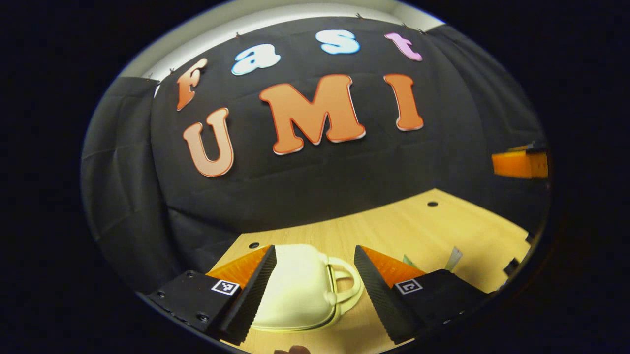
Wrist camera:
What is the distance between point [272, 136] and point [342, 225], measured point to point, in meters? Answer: About 0.478 meters, straight-line.
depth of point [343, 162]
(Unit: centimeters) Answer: It's 55.4 centimeters away.
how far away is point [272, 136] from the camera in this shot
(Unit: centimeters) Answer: Roughly 50.5 centimeters.
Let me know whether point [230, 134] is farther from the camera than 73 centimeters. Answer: No.
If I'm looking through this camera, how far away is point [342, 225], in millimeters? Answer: Estimated at 627 millimeters.
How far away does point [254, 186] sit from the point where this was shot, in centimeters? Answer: Estimated at 58.4 centimeters.
